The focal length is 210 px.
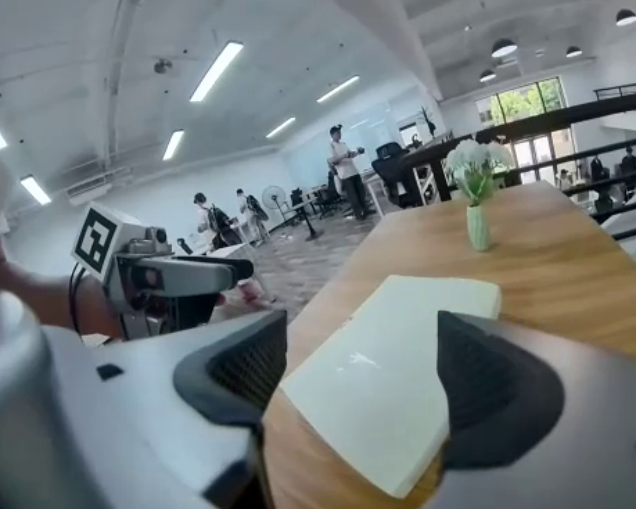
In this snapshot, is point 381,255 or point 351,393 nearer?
point 351,393

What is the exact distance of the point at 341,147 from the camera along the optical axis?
140.20 inches

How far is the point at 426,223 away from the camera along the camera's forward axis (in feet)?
2.451

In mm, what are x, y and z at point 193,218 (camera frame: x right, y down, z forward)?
(-3302, -829, 5237)

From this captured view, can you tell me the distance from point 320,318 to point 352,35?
16.473 ft

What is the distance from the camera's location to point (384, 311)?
1.250 ft

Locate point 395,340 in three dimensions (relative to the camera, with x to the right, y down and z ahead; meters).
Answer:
(0.116, 0.139, 0.311)

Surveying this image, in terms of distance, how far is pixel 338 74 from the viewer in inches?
167.09

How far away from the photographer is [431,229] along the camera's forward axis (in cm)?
68.9

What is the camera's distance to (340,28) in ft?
8.163

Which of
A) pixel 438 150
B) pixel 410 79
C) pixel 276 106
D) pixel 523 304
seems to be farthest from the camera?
pixel 276 106

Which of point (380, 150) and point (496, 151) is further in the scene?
point (380, 150)

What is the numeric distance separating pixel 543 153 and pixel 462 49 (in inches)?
172.74

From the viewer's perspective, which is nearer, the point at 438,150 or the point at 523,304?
the point at 523,304

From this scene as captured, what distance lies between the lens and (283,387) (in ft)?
1.081

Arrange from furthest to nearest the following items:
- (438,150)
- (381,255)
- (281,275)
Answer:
1. (281,275)
2. (438,150)
3. (381,255)

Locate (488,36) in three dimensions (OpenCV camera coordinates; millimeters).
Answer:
(4289, -5641, 2428)

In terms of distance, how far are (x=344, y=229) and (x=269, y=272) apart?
154.5cm

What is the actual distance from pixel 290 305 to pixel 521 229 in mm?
2177

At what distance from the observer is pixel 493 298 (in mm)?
262

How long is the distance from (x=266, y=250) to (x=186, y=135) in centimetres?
375.5

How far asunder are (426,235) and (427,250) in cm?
11.3

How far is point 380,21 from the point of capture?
1.004 meters
